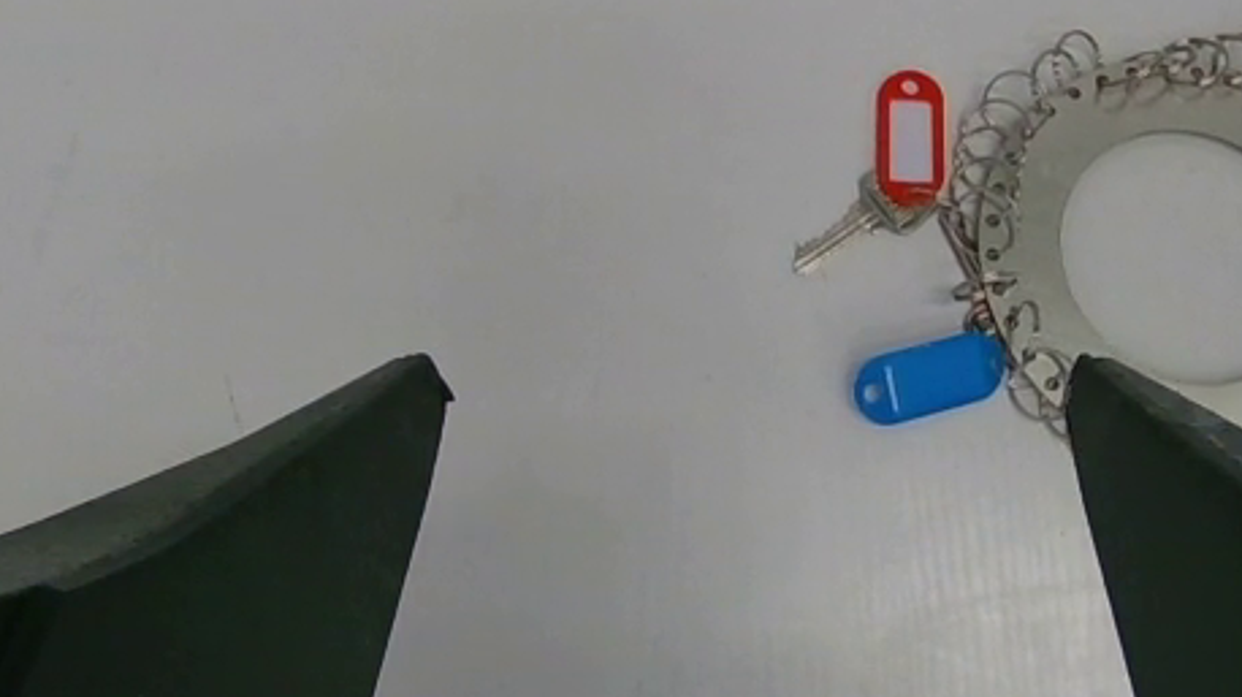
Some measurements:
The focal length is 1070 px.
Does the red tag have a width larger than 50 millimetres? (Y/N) N
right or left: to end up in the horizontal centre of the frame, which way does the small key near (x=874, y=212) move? left
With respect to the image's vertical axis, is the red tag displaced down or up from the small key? up
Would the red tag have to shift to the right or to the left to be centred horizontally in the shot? left
